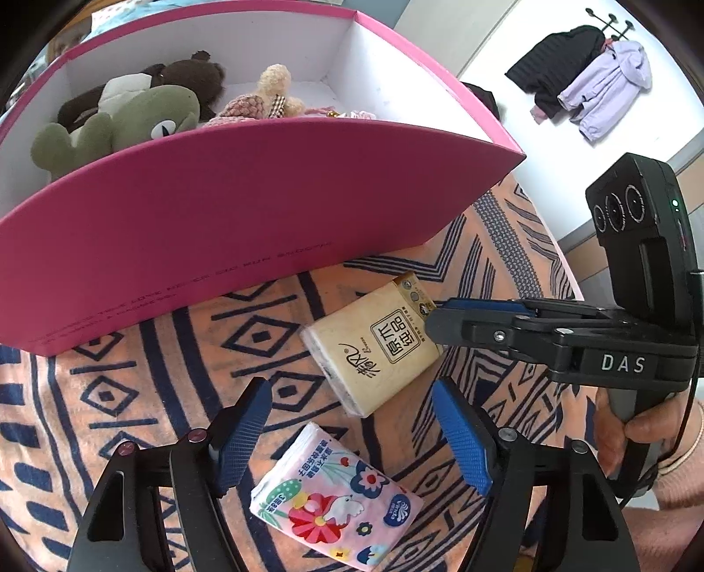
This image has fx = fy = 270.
Which is closer: the floral tissue pack seen at <335, 497>, the cream knitted doll seen at <272, 93>?
1. the cream knitted doll 2. the floral tissue pack
2
So how far away from us is pixel <473, 479> in this picture?
1. 11.8cm 2. 6.6cm
2
Check which of pixel <313, 273> and pixel <236, 360> is farther from the camera.
1. pixel <313, 273> 2. pixel <236, 360>
1
How long would a straight line from pixel <322, 393> to the floral tissue pack seen at <335, 497> be?
1. 5.5cm 2. 8.3cm
1
How far away does pixel <409, 404> sit from the point where this was shot?
1. 7.1cm 2. 32.8cm 3. 15.3cm
3
Pixel <493, 184> or pixel <364, 267>, which one's closer?
1. pixel <364, 267> 2. pixel <493, 184>
2
What depth does the camera see pixel <322, 393> at?
1. 13.8cm 2. 59.3cm 3. 28.6cm 4. 123.1cm
1
Between the cream knitted doll seen at <272, 93> and pixel <313, 273>, how far is it?
1. 7.7cm 2. 13.3cm 3. 4.5cm
2
